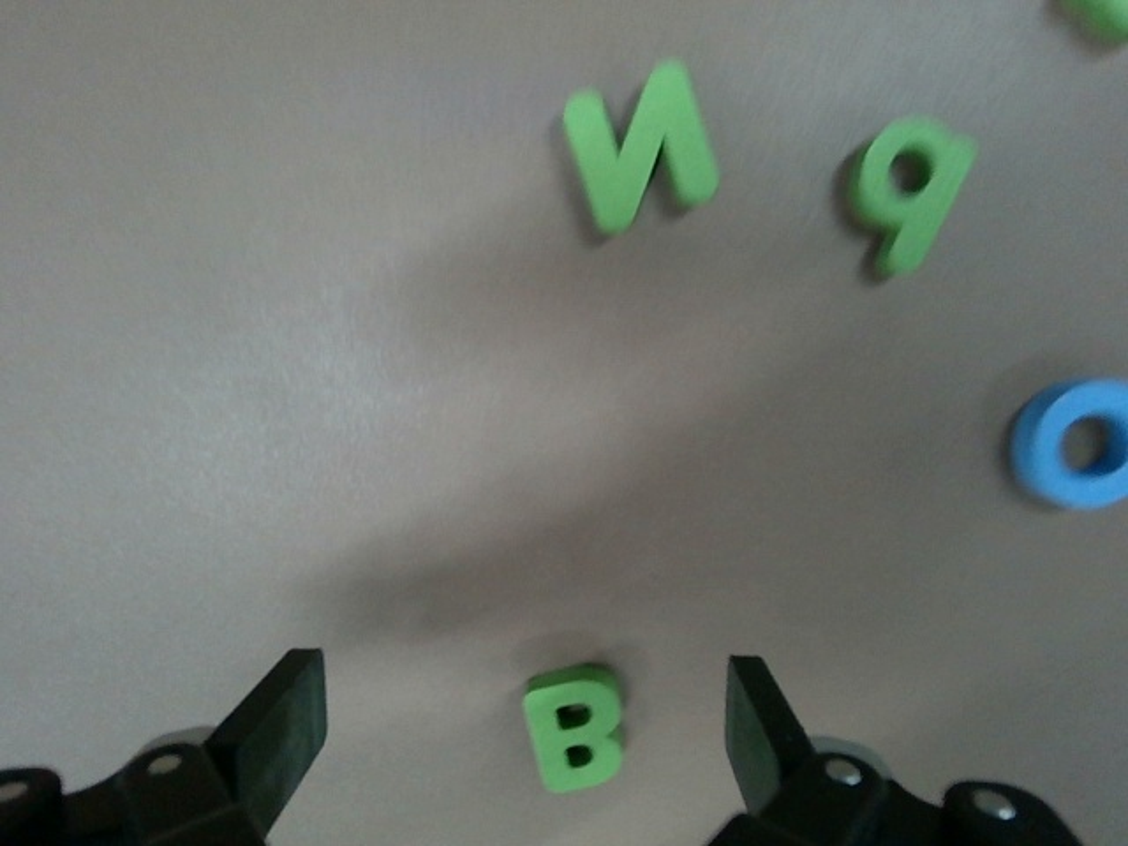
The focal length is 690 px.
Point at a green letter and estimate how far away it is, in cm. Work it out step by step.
Position in the image: (667, 127)
Edge pixels: (579, 168), (701, 127)
Apparent span = √((701 − 579)² + (168 − 127)²) = 129 px
Physical span ≈ 3.0 cm
Depth = focal length × physical span ÷ apparent span = 690 × 3.0 ÷ 129 = 16.0 cm
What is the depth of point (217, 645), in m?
0.180
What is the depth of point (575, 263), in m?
0.168
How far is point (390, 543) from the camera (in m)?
0.177
